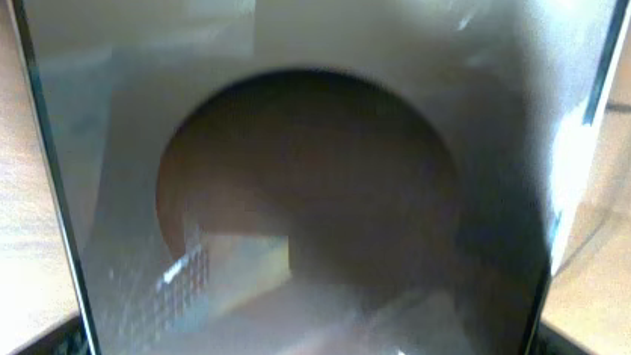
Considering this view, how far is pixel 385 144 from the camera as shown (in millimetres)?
74

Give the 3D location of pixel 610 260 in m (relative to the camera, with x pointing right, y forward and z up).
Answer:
(0.494, 0.824, -0.139)

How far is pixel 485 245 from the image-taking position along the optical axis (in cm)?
8.1

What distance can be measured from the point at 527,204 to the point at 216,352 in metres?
0.060

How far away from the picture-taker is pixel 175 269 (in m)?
0.082

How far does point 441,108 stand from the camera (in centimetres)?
7.1

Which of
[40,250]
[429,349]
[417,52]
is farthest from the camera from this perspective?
[40,250]

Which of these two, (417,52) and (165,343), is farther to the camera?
(165,343)

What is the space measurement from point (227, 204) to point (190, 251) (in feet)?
0.036

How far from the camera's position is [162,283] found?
0.083 metres

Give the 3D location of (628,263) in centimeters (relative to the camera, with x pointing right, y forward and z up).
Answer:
(51.5, 80.9, -14.1)

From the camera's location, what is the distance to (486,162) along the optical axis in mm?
75

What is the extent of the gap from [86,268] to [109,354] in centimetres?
1.9

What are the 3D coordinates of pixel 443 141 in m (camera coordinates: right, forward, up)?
(0.019, 0.073, 0.005)

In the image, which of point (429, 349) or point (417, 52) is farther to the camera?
point (429, 349)

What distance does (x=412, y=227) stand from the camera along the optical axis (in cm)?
7.9

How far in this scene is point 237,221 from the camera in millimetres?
79

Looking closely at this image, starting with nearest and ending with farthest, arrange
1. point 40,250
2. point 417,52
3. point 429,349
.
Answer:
point 417,52
point 429,349
point 40,250

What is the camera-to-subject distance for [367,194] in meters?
0.077

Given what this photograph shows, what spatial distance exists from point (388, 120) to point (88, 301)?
60 mm

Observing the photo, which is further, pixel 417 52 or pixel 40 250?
pixel 40 250

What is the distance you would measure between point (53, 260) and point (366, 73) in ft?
0.583
